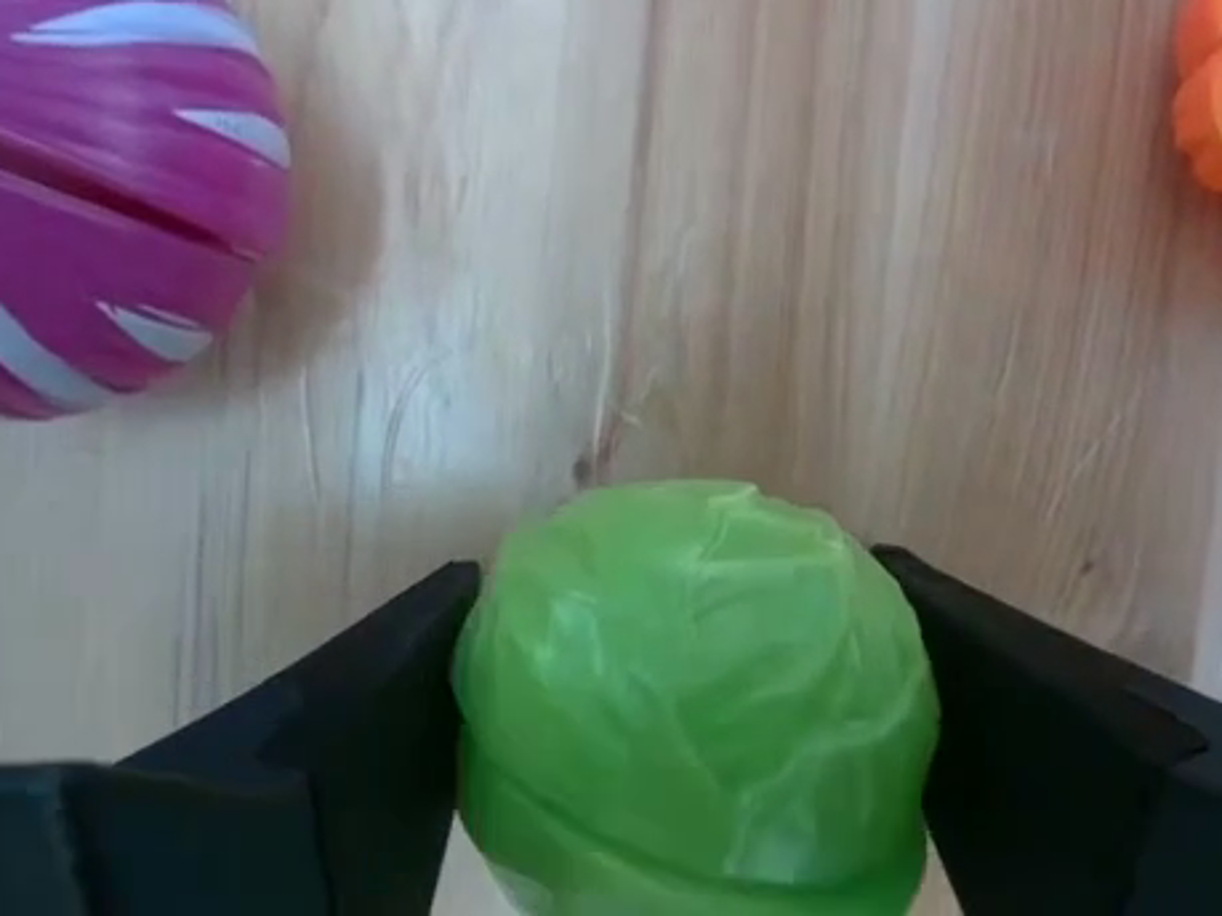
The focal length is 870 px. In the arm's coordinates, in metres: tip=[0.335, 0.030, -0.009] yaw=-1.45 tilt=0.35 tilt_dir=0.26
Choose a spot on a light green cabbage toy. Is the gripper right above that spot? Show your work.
Light green cabbage toy: at (693, 690)
Where the gripper would land: (669, 596)
Gap right in the image ≈ 0.001 m
Gap up in the image ≈ 0.000 m
Image right, in the arm's axes = (cos(yaw), sin(yaw)) = (cos(-1.45), sin(-1.45)) = (0.121, -0.993)
Image up, in the arm's axes = (-sin(yaw), cos(yaw)) = (0.993, 0.121)
Move = gap right · image right + gap up · image up = 0.001 · (0.121, -0.993) + 0.000 · (0.993, 0.121) = (0.000, -0.001) m
Goal = tip + move = (0.335, 0.030) + (0.000, -0.001) = (0.335, 0.029) m
Distance to move = √(0.000² + (-0.001)²) = 0.001 m
Lined up (within 0.02 m)? 0.001 < 0.02, so yes
